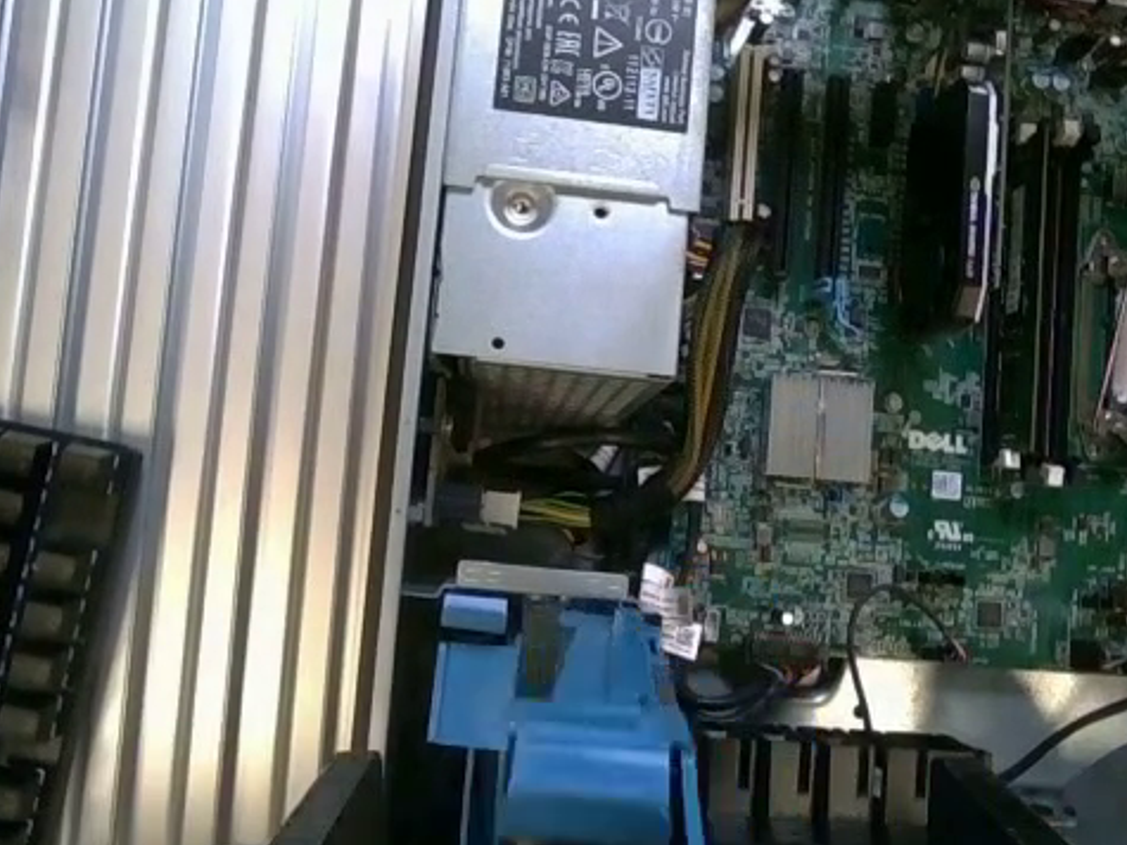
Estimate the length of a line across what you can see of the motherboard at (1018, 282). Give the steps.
Actual size ≈ 29.1 cm
Edge pixels: (1003, 666), (1030, 4)
Size in the image = √((1030 − 1003)² + (666 − 4)²) = 663 px
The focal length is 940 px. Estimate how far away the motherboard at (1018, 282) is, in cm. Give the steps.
Distance = focal length × actual size ÷ size in the image = 940 × 29.1 ÷ 663 = 41.3 cm
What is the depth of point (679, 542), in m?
0.35
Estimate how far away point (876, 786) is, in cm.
31.1
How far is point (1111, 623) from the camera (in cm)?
39.9
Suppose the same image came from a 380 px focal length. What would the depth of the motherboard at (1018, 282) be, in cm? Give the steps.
Distance = focal length × actual size ÷ size in the image = 380 × 29.1 ÷ 663 = 16.7 cm
